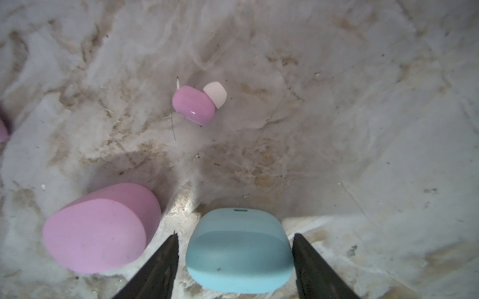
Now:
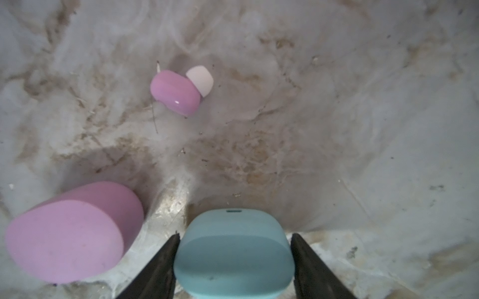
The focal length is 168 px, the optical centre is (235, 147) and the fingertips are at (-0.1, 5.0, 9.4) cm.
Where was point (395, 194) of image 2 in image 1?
[391, 197]
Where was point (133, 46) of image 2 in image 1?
[156, 64]
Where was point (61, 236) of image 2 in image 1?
[92, 231]
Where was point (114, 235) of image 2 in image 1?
[139, 230]
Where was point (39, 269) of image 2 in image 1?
[70, 261]
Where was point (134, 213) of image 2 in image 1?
[154, 212]
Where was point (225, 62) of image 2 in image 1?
[237, 77]
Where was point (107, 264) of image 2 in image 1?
[130, 257]
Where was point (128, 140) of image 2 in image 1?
[149, 146]
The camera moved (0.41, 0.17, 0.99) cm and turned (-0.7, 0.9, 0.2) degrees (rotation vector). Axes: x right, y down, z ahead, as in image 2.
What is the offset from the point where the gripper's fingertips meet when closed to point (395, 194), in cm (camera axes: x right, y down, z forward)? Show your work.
Match in image 1: (391, 197)
Lens distortion: small
Corrected for the turn = (391, 197) rotated by (0.7, -0.9, -0.2) degrees = (386, 194)
Shift in x = 386 − 395 = -9 px, too small to triangulate
Depth by eye ≈ 9.6 cm
Right of the camera ≈ 9.1 cm
Down from the camera ≈ 2.5 cm
Offset = (right, down, depth) − fingertips = (9.1, 2.5, 9.6) − (-0.1, 5.0, 9.4) = (9.2, -2.5, 0.2) cm
Is that point where the fingertips would close? no
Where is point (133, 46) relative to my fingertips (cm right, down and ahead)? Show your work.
Match in image 1: (156, 64)
Lens distortion: small
Corrected for the turn = (156, 64) rotated by (0.7, -0.9, -0.2) degrees = (152, 61)
Shift in x = 152 − 133 = 19 px
Pixels from centre = 152 − 235 = -83 px
Depth = (focal length × move right − pixels from centre × move ahead) ÷ shift = (168 × 0.41 − (-83) × 0.99) ÷ 19 = (68.88 − (-82.17)) ÷ 19 = 151.05 ÷ 19 = 8.0 cm
Right of the camera ≈ -4.8 cm
Down from the camera ≈ -4.5 cm
Offset = (right, down, depth) − fingertips = (-4.8, -4.5, 8.0) − (-0.1, 5.0, 9.4) = (-4.7, -9.5, -1.4) cm
Is that point where the fingertips would close? no
